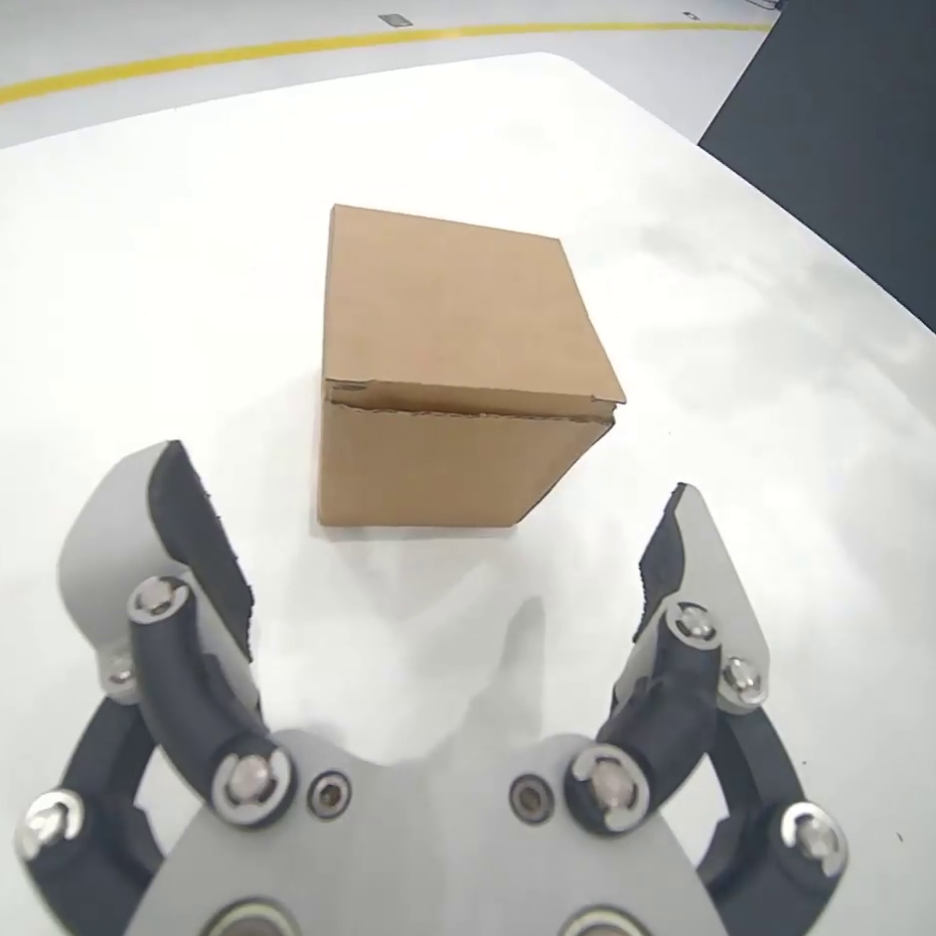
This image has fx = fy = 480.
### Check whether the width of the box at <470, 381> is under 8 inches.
Yes.

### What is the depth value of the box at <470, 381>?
12.2 centimeters.

